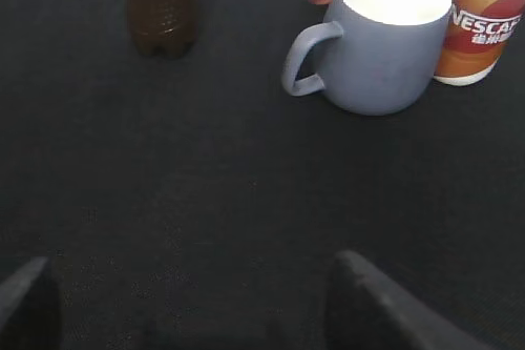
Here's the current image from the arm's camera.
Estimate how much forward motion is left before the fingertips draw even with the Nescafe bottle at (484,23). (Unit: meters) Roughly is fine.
0.26 m

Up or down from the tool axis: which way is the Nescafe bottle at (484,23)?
Up

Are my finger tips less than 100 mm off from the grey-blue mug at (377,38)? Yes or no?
No

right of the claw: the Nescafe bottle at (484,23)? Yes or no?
Yes

